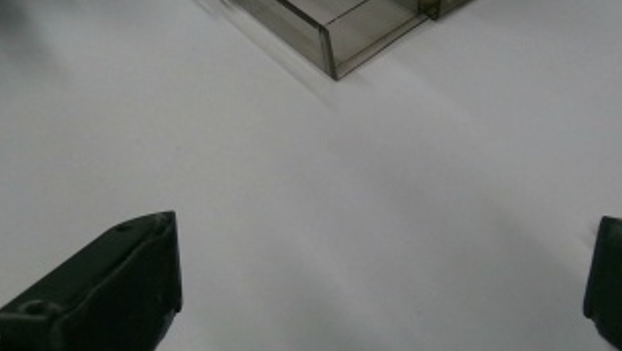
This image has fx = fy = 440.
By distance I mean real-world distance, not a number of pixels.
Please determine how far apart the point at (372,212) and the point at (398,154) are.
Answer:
I'd say 3.2 cm.
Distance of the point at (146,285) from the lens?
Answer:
Around 7.4 cm.
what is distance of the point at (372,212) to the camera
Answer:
The camera is 17.7 cm from the point at (372,212).
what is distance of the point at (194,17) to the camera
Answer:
Around 27.7 cm.
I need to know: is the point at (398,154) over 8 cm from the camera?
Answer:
yes
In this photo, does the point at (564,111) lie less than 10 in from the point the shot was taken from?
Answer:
yes
